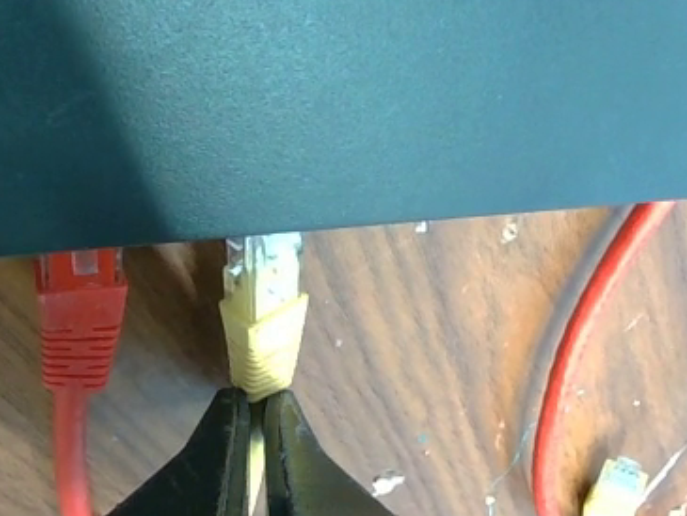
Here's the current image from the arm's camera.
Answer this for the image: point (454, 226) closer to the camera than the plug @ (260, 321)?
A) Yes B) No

B

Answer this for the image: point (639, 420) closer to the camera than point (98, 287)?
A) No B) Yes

A

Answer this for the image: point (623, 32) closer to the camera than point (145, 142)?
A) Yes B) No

B

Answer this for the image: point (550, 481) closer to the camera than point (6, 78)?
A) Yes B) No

B

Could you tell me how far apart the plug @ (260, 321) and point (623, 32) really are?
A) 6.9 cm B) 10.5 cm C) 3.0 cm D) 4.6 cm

A

